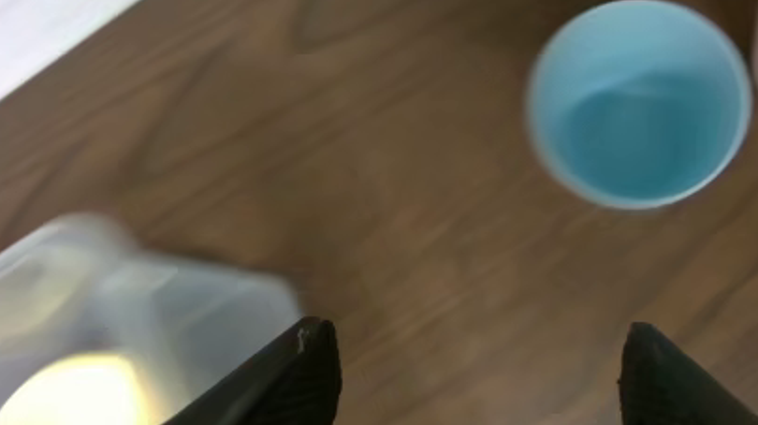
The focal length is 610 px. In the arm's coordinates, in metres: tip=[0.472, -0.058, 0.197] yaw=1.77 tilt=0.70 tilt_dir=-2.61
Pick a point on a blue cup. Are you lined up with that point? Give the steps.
Blue cup: at (637, 92)
Where the gripper would land if lowered straight down: (587, 316)
Offset right in the image ≈ 0.028 m
Offset up in the image ≈ 0.105 m
Image right, in the arm's axes = (cos(yaw), sin(yaw)) = (cos(1.77), sin(1.77)) = (-0.198, 0.980)
Image up, in the arm's axes = (-sin(yaw), cos(yaw)) = (-0.980, -0.198)
Move = offset right × image right + offset up × image up = 0.028 × (-0.198, 0.980) + 0.105 × (-0.980, -0.198) = (-0.108, 0.007) m
Goal = tip + move = (0.472, -0.058) + (-0.108, 0.007) = (0.364, -0.051) m
Distance to move = √((-0.108)² + 0.007²) = 0.108 m
Lined up (within 0.02 m)? 0.108 ≥ 0.02, so no
